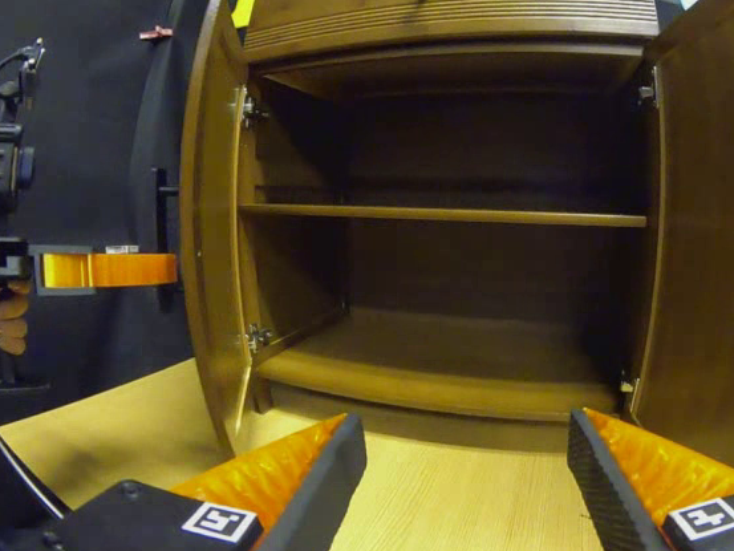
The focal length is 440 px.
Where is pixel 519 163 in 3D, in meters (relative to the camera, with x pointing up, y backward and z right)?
(0.229, -0.709, 0.273)

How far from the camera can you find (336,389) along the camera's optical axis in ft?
2.019

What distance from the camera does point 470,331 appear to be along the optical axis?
0.815 metres

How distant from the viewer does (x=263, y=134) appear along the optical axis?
599 mm

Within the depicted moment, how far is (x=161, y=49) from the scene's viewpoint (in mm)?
998

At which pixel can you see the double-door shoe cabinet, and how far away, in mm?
(449, 138), 747 mm

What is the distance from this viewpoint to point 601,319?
0.749 m

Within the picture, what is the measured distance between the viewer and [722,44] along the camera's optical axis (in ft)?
0.617

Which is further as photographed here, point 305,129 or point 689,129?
point 305,129

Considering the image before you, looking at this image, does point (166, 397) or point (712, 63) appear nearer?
point (712, 63)

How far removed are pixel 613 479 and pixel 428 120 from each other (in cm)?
77.8

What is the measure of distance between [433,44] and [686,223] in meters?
0.370

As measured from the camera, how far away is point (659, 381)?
1.195 ft

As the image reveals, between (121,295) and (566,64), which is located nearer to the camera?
(566,64)

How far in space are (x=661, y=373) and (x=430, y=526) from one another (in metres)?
0.326

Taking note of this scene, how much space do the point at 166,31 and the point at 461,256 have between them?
3.709ft

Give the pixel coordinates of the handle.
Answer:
(159, 236)

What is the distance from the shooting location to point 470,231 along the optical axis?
811 millimetres

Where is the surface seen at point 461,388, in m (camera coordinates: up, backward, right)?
(-0.194, -0.607, 0.133)
